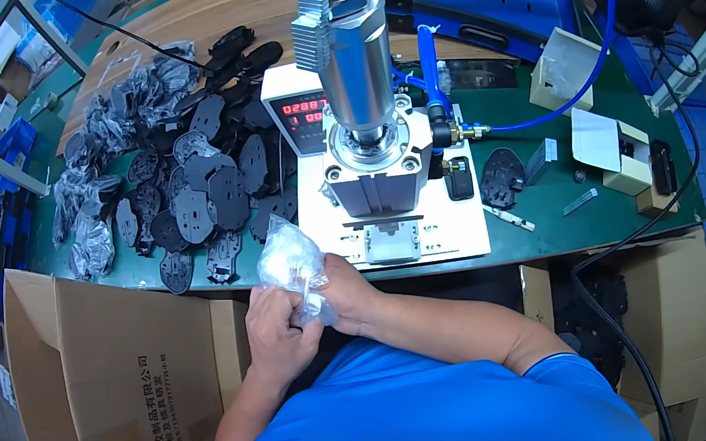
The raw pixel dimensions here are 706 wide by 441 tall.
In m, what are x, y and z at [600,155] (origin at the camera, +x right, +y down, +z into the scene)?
(0.439, -0.115, 0.438)

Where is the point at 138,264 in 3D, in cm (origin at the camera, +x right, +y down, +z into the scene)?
(-48.6, 10.1, 59.7)

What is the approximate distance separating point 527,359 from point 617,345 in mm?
680

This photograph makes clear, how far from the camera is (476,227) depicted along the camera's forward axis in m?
0.478

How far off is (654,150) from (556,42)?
11.77 inches

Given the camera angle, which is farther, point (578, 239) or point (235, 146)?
point (235, 146)

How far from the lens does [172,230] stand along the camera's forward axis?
566 millimetres

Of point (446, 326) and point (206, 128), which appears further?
point (206, 128)

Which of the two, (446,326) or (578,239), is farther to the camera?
(578,239)

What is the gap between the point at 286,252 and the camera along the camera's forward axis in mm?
383

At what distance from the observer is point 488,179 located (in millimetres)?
519

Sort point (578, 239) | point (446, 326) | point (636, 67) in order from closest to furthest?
point (446, 326)
point (578, 239)
point (636, 67)

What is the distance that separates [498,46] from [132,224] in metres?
0.901

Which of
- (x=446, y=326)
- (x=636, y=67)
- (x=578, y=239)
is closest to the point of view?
(x=446, y=326)

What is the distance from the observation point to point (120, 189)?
649 millimetres

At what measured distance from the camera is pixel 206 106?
0.589 meters

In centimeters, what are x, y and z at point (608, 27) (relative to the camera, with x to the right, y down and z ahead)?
(27.0, -21.2, 21.4)

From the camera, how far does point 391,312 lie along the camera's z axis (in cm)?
36.3

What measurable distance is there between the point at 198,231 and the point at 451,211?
0.448 metres

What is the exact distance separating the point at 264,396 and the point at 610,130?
0.727 metres

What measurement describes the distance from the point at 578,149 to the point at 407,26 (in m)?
0.422

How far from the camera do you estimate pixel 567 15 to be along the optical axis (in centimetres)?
55.4

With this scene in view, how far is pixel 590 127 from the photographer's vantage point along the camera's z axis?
17.97 inches
